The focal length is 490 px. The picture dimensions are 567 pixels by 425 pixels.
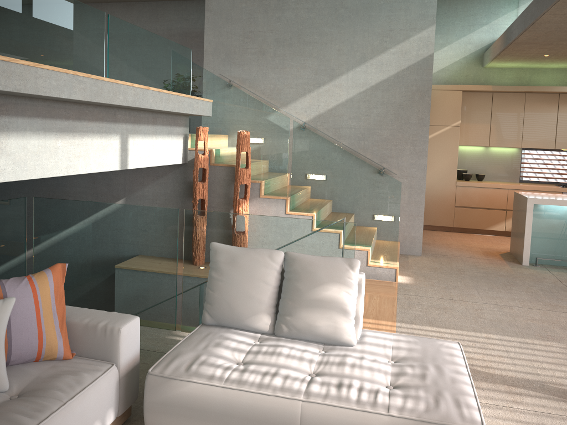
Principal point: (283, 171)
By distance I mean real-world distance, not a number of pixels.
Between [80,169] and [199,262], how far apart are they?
1243 mm

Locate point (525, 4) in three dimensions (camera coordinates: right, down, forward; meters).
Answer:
(4.04, -2.79, 8.17)

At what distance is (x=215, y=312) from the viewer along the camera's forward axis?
117 inches

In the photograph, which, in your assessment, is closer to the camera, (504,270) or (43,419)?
(43,419)

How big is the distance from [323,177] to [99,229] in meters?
2.62

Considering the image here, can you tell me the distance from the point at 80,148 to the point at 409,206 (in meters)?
4.44

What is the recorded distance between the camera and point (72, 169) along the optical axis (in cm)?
389

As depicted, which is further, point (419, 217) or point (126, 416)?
point (419, 217)

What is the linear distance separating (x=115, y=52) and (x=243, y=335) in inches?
106

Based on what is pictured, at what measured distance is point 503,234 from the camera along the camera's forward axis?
8455mm

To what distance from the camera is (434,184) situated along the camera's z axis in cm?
862

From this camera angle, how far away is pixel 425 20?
6554mm

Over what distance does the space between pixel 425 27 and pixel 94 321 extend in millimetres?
5643

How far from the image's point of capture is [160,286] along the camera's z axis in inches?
153

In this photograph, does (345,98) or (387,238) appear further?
(345,98)

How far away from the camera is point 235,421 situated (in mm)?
2285

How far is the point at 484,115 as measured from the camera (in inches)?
337

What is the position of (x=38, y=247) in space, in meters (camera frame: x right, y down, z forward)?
(-2.08, 0.64, 4.15)

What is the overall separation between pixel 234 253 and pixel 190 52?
3.33m

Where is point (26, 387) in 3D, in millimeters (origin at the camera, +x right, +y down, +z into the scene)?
(-1167, 983, 2224)

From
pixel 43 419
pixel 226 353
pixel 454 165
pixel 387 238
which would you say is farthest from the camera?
pixel 454 165

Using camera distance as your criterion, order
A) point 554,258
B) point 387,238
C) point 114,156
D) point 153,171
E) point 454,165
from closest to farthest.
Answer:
1. point 114,156
2. point 387,238
3. point 153,171
4. point 554,258
5. point 454,165

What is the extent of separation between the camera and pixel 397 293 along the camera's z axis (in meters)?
5.06
